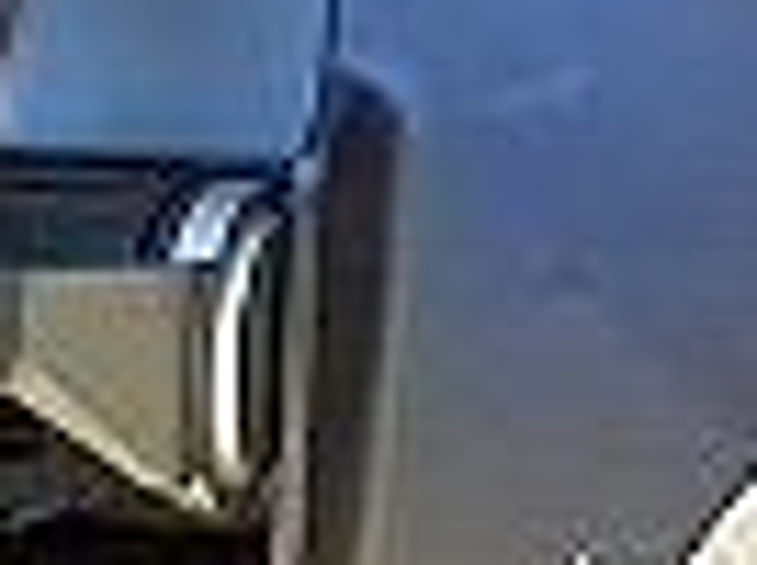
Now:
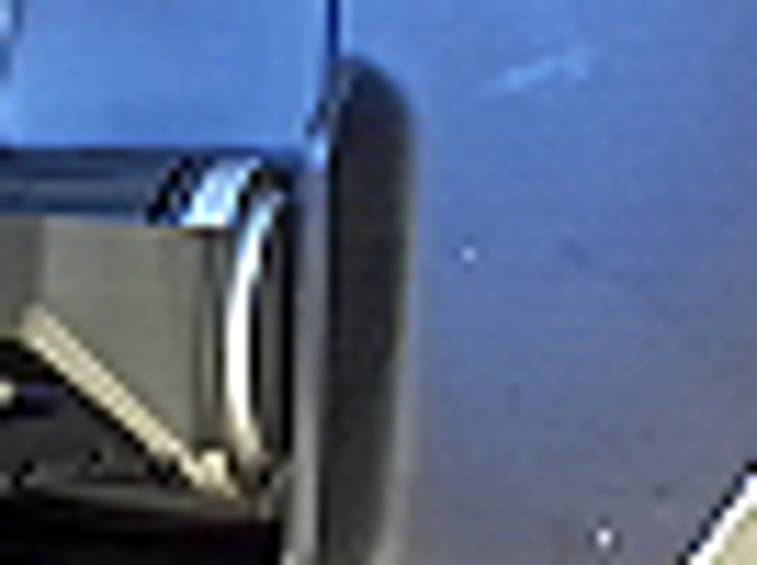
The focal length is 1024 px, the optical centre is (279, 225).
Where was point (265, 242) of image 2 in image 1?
[254, 269]
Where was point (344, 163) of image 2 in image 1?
[334, 185]
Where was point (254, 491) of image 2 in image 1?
[241, 506]
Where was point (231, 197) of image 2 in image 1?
[220, 229]
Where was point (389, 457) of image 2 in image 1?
[374, 477]
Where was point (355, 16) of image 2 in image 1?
[353, 31]
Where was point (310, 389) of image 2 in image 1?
[296, 411]
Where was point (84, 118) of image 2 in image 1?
[83, 121]
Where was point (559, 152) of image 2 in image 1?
[550, 179]
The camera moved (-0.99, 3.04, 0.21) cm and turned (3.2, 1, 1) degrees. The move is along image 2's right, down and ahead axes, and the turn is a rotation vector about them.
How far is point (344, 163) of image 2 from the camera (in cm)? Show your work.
Match in image 1: (334, 185)
Lens distortion: small
Corrected for the turn = (334, 185) rotated by (-3.2, -1, -1) degrees = (316, 241)
Parallax in y = 241 - 163 = 78 px
Pixels from centre = 241 - 225 = 16 px
Depth = (focal length * move down - pixels from centre * move ahead) / parallax = (1024 * 3.04 - 16 * 0.21) / 78 = (3112.96 - 3.36) / 78 = 3109.6 / 78 = 39.9 cm
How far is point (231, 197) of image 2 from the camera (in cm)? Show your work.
Match in image 1: (220, 229)
Lens distortion: small
Corrected for the turn = (220, 229) rotated by (-3.2, -1, -1) degrees = (203, 287)
Parallax in y = 287 - 197 = 90 px
Pixels from centre = 287 - 225 = 62 px
Depth = (focal length * move down - pixels from centre * move ahead) / parallax = (1024 * 3.04 - 62 * 0.21) / 90 = (3112.96 - 13.02) / 90 = 3099.94 / 90 = 34.4 cm
